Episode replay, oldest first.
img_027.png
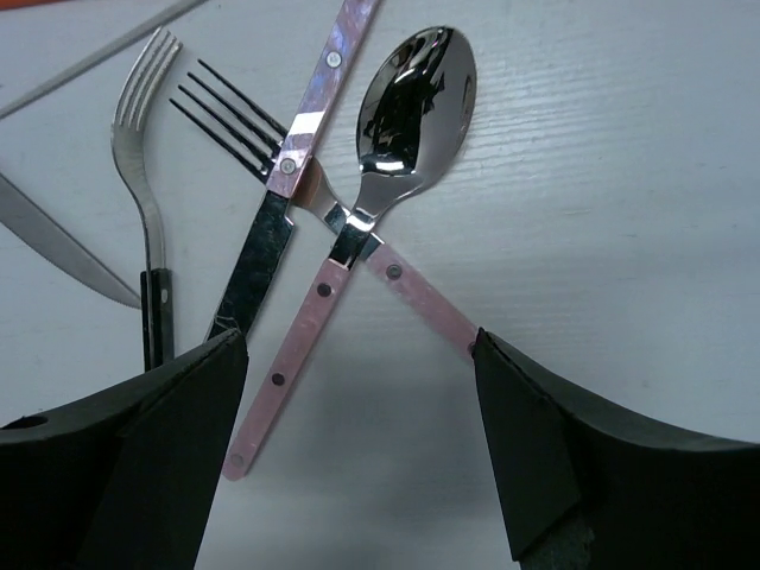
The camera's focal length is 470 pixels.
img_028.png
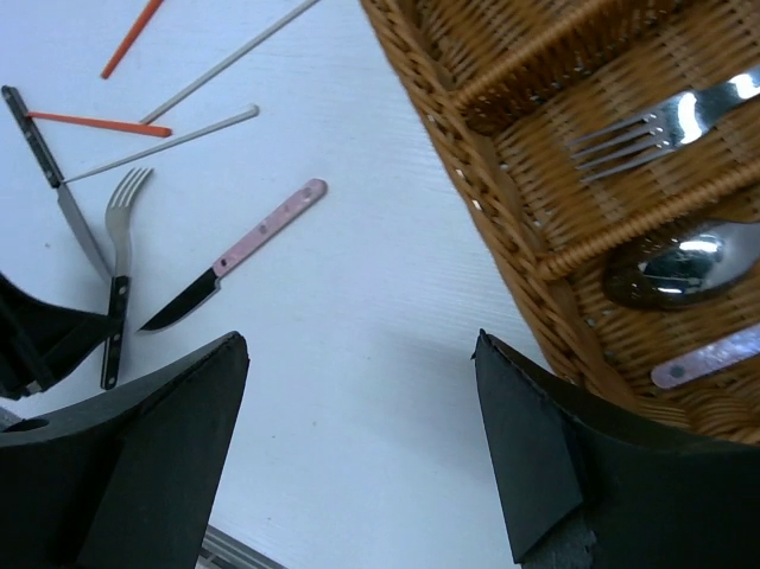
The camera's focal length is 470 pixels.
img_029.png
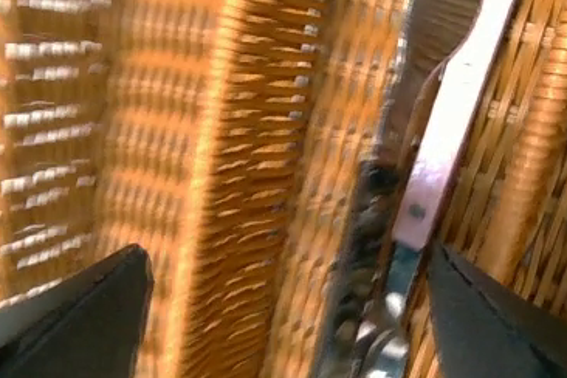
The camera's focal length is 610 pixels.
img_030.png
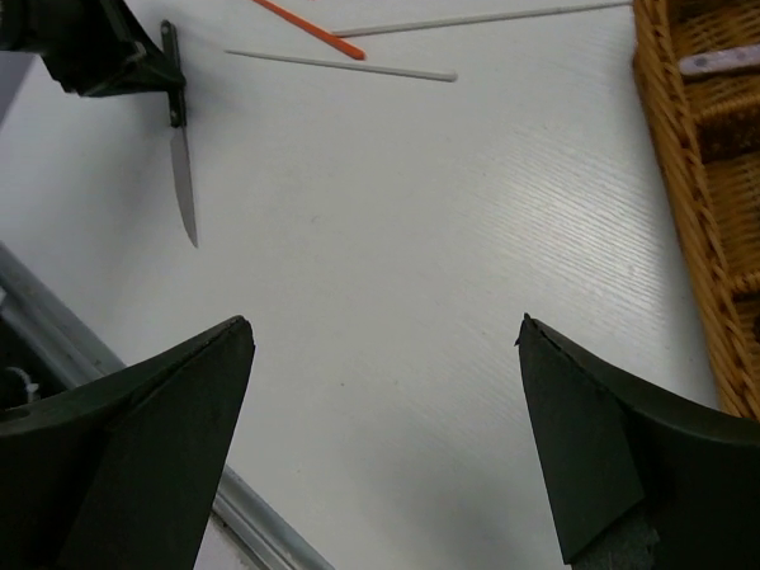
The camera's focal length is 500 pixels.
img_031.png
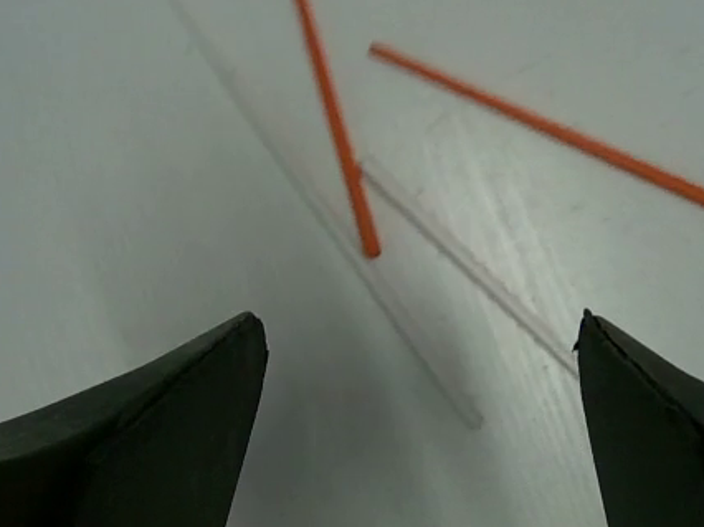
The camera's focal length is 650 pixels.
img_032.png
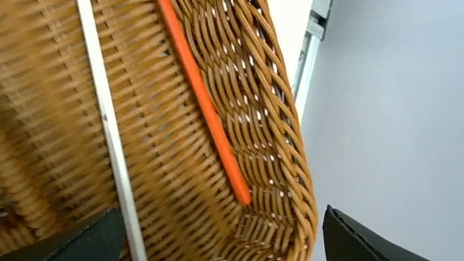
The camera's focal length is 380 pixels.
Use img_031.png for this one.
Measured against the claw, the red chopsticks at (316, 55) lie left.
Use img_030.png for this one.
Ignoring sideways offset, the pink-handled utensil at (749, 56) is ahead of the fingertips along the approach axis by 8 inches.
